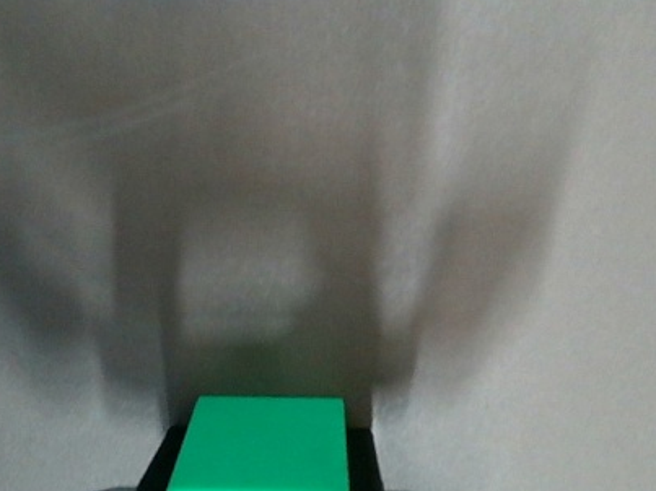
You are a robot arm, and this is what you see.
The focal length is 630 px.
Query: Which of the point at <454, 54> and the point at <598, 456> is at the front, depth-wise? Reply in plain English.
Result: The nearer one is the point at <454, 54>.
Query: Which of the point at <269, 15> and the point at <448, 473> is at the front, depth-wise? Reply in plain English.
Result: The nearer one is the point at <269, 15>.
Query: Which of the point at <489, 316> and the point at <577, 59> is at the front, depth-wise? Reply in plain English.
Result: The nearer one is the point at <577, 59>.
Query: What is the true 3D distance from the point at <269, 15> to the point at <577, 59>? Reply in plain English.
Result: 6.1 cm
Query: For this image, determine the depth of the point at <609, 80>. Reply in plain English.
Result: Somewhere near 12.7 cm.
